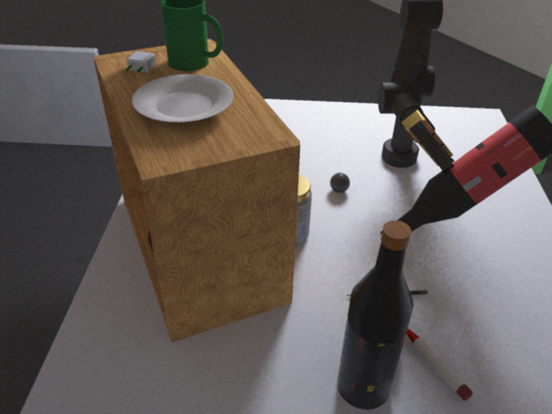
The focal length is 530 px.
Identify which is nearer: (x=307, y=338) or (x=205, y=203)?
(x=205, y=203)

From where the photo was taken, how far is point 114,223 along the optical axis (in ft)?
3.367

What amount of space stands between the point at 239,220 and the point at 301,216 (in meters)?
0.237

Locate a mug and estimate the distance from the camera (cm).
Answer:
(188, 34), 80.8 cm

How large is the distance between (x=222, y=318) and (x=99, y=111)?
167.5 cm

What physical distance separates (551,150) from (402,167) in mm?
419

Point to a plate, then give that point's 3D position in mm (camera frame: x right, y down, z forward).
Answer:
(182, 98), at (-135, -157, 766)

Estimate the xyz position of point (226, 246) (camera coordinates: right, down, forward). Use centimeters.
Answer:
(-6.9, 5.5, 73.8)

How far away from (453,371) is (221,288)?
0.359m

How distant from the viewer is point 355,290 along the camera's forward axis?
25.20 inches

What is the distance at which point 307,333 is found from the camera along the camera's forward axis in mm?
831

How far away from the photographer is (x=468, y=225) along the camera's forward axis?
1.038 meters

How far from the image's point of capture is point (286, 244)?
0.786m

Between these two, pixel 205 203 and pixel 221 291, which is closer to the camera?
pixel 205 203

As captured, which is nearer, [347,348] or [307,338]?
[347,348]

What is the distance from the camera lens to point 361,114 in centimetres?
136.7

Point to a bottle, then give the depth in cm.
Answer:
[377,324], 61.7 cm

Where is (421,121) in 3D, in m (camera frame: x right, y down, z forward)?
(0.242, -0.143, 0.881)

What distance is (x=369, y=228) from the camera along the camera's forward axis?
102.5 cm

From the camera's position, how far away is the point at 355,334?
2.137 ft
